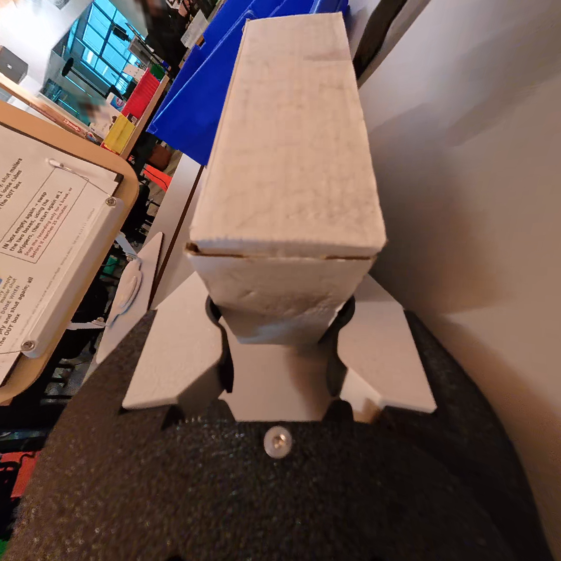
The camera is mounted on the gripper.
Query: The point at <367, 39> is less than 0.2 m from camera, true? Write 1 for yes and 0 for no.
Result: 1
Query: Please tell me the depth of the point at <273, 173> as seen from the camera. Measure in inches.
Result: approx. 2.7 in
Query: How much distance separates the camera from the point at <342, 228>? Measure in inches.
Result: approx. 2.4 in
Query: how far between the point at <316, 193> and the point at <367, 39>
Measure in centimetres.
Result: approx. 9.7 cm
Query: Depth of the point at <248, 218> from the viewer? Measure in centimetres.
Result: approx. 6.2 cm
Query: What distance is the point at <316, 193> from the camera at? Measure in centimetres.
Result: approx. 6.6 cm
